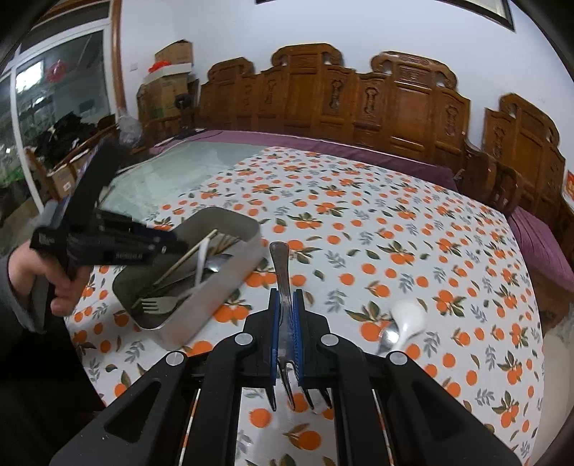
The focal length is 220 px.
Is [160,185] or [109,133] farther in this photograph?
[109,133]

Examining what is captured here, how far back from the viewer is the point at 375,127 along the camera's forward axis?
1071mm

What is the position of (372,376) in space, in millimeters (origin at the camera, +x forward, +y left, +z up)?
(64, -31, -48)

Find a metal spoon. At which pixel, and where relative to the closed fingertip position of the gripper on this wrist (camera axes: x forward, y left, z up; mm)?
(387, 337), offset (75, -109, -67)

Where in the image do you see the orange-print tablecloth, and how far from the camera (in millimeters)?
[359,222], 391 millimeters

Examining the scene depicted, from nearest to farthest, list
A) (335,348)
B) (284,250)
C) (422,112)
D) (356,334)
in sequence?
(335,348) < (284,250) < (356,334) < (422,112)

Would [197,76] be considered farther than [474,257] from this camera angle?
Yes

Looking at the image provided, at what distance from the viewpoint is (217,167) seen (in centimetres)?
62.8

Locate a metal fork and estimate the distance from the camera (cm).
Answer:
(281,265), 13.7 cm

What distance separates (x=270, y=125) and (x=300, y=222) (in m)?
1.293

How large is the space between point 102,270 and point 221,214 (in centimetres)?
25.9

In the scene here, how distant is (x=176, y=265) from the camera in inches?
12.25

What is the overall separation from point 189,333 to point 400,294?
10.71 inches

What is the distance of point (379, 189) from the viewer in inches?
19.58

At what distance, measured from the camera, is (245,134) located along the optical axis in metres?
1.423

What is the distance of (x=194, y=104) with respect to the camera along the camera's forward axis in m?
1.686

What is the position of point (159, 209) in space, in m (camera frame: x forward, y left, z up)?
(0.453, 0.296, 0.077)

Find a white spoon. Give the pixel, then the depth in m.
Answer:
(409, 319), 0.220 m

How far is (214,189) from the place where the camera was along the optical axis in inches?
20.21

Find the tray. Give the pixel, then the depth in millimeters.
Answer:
[233, 222], 341 millimeters

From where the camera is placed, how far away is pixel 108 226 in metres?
0.185

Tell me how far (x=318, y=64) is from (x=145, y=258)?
4.874 feet
